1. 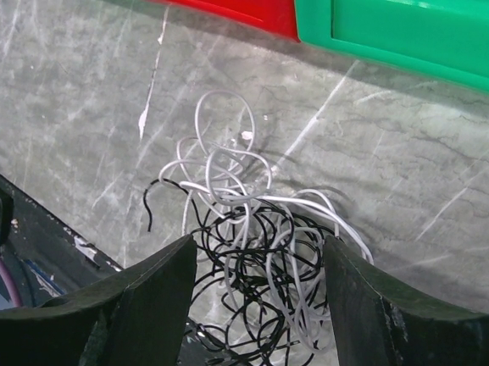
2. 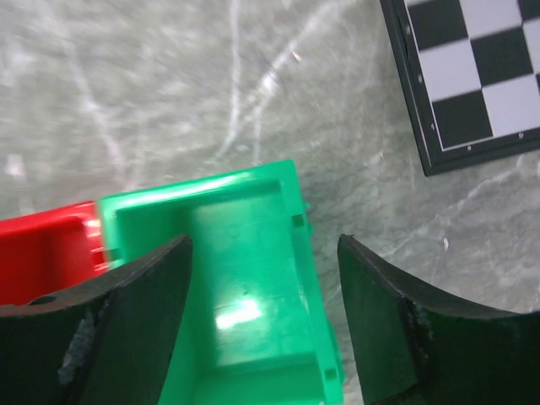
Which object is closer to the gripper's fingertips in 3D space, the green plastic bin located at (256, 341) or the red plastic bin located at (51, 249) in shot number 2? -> green plastic bin
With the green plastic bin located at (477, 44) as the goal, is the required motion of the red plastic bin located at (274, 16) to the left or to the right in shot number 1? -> right
